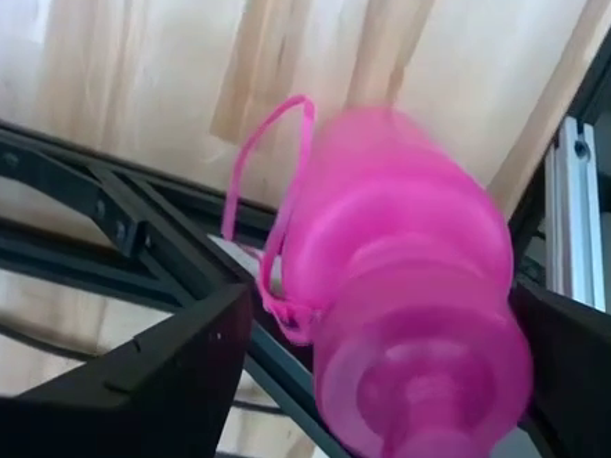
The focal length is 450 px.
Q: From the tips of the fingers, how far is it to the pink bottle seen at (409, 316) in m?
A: 0.026 m
